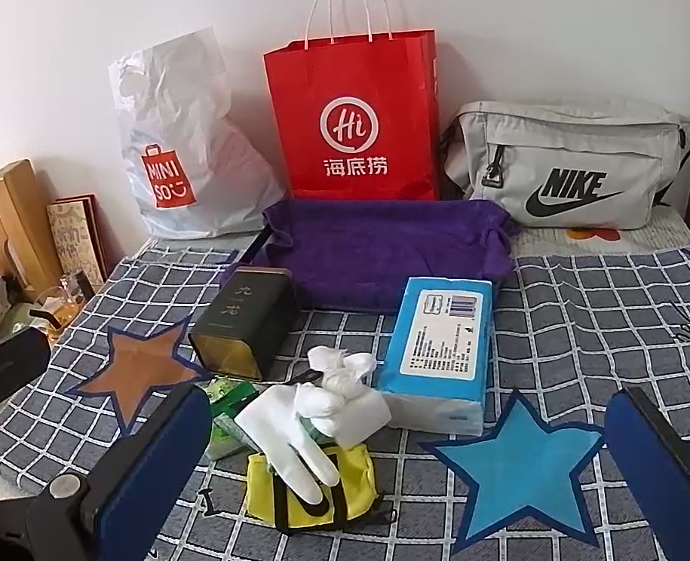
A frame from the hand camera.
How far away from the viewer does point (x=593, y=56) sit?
around 0.597 m
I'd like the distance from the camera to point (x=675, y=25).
around 0.522 m
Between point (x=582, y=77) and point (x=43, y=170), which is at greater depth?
point (x=43, y=170)
